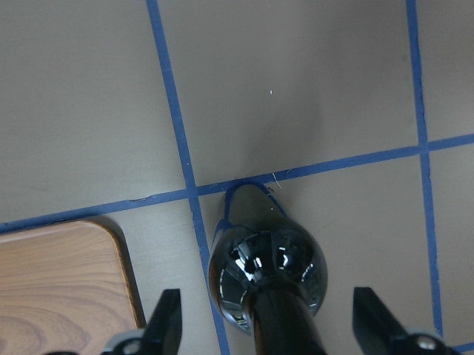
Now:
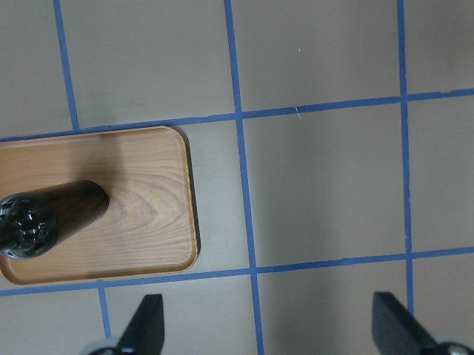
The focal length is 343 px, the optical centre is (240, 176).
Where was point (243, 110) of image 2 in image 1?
[197, 184]
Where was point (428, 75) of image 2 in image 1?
[456, 113]
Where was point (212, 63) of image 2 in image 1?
[145, 121]
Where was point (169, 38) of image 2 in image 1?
[76, 89]
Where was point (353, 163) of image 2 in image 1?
[359, 242]
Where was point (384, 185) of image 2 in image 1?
[403, 267]
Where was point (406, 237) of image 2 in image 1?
[437, 330]
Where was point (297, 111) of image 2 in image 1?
[275, 178]
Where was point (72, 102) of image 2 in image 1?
out of view
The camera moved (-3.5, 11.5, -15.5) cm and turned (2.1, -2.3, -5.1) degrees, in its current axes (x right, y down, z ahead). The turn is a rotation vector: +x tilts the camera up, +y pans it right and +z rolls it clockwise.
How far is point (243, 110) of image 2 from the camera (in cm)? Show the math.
In image 1: (197, 184)
Lens distortion: small
Corrected for the turn = (197, 184) rotated by (-2.1, 2.3, 5.1) degrees = (210, 193)
Shift in y = 193 - 110 = 83 px
Pixels from centre = 193 - 176 = 17 px
Depth = (focal length * move down - pixels from centre * move ahead) / shift = (343 * 11.5 - 17 * (-15.5)) / 83 = (3944.5 - (-263.5)) / 83 = 4208 / 83 = 50.7 cm
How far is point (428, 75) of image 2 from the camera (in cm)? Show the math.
In image 1: (456, 113)
Lens distortion: small
Corrected for the turn = (456, 113) rotated by (-2.1, 2.3, 5.1) degrees = (479, 145)
Shift in y = 145 - 75 = 70 px
Pixels from centre = 145 - 176 = -31 px
Depth = (focal length * move down - pixels from centre * move ahead) / shift = (343 * 11.5 - (-31) * (-15.5)) / 70 = (3944.5 - 480.5) / 70 = 3464 / 70 = 49.5 cm
